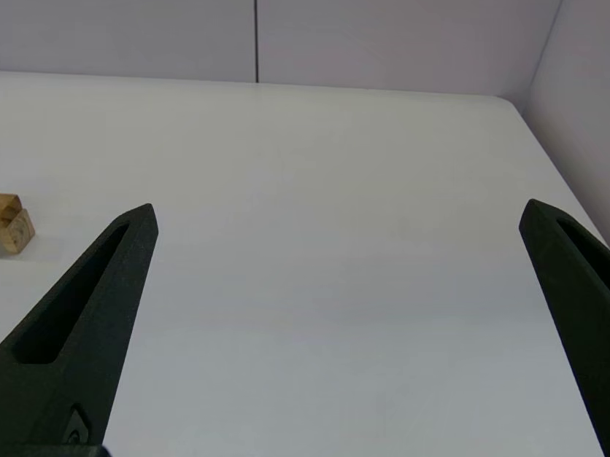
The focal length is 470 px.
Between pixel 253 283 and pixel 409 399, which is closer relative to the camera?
pixel 409 399

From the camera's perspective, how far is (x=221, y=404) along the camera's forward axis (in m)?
0.285

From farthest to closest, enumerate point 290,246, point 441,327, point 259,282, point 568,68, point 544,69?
point 544,69 > point 568,68 > point 290,246 > point 259,282 > point 441,327

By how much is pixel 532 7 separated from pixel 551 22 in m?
0.036

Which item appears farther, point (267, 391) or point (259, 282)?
point (259, 282)

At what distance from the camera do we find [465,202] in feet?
1.519

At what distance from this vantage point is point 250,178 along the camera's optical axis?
0.486m

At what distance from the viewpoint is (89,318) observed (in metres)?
0.082

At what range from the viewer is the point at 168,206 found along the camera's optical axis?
17.53 inches

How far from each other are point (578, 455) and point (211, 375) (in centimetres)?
22.2

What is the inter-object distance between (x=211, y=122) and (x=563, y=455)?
1.600 feet

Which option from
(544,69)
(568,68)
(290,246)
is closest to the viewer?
(290,246)

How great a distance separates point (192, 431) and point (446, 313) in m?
0.196

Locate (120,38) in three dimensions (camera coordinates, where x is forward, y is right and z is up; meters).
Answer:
(0.659, -0.261, 0.268)

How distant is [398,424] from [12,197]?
0.337 metres

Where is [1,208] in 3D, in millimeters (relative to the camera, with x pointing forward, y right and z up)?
(366, -240, 16)

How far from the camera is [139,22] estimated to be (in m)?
0.645

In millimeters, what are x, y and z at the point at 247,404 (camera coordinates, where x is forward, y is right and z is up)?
(287, -35, -108)

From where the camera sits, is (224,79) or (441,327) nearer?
(441,327)

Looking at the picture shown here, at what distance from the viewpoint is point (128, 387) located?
29.2 cm

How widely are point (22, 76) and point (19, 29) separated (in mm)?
65

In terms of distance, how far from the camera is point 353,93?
66.5 cm

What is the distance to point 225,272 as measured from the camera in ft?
1.239
